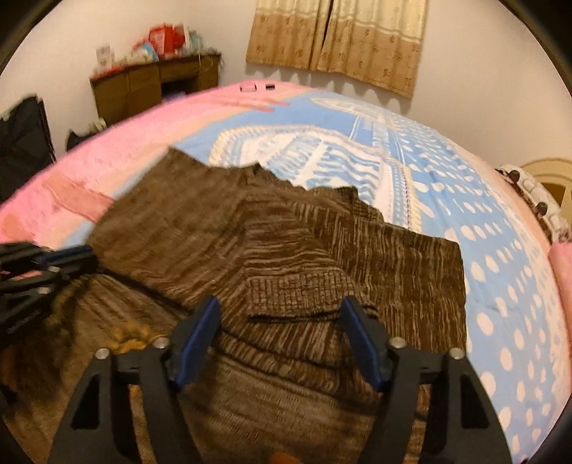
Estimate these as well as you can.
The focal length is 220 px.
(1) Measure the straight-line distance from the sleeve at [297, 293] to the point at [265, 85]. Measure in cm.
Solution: 102cm.
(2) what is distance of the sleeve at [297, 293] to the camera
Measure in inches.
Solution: 6in.
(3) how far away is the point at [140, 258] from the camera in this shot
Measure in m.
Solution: 0.15m.
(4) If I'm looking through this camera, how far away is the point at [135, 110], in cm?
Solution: 110cm.
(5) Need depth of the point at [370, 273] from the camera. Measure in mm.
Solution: 164mm.
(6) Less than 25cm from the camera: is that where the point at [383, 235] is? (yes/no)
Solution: Yes.
